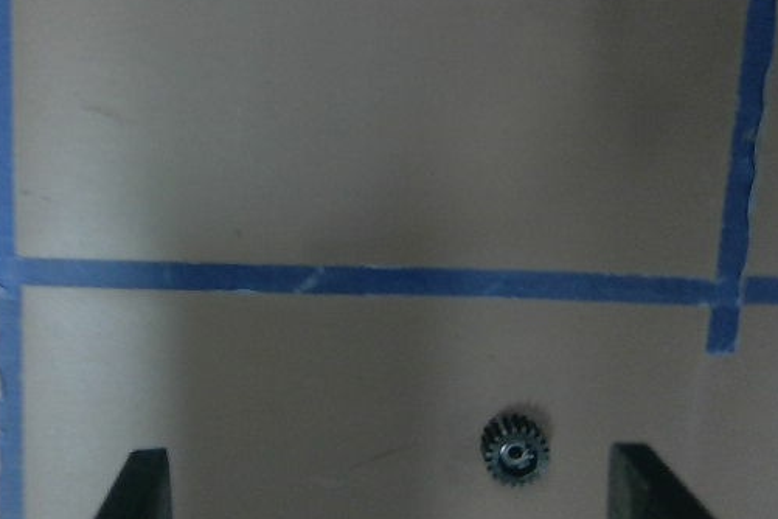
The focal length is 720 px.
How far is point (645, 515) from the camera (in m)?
0.128
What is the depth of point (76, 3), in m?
0.231
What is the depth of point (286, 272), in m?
0.242
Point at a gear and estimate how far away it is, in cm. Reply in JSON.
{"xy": [513, 445], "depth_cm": 24.6}
